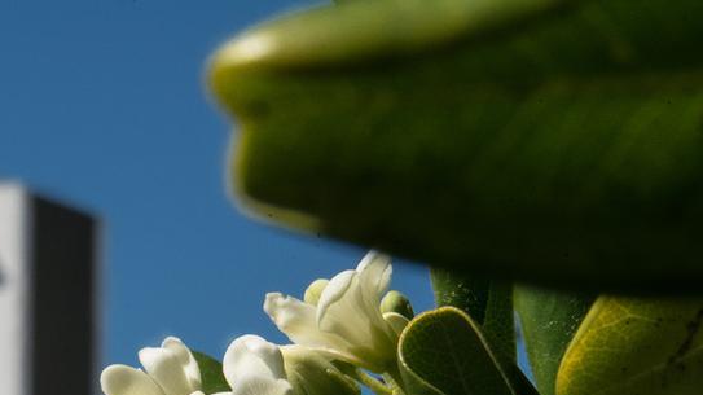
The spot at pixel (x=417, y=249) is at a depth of 16.8 centimeters.
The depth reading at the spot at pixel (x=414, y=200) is 16.7 centimeters.
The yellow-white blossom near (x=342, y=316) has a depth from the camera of 28.5 centimeters.
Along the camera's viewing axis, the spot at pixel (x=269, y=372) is 27.3 centimeters out.
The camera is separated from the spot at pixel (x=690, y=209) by 17.0 centimeters.
